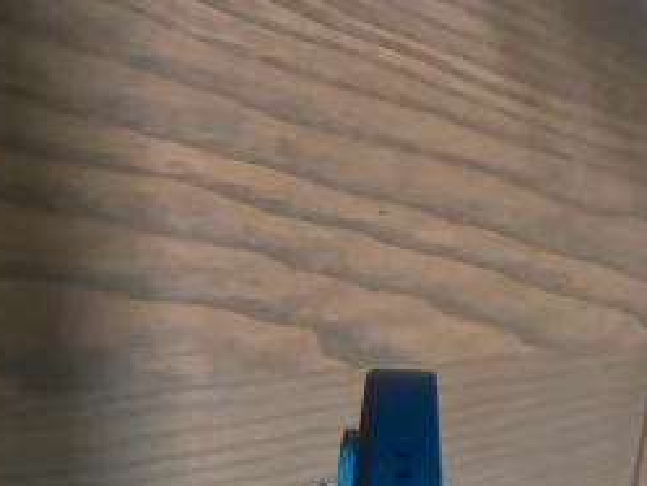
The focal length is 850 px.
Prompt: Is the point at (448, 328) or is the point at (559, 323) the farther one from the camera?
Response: the point at (559, 323)

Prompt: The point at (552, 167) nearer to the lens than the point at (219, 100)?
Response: no

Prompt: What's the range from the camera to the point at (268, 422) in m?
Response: about 0.218 m

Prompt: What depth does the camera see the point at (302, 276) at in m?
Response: about 0.221 m

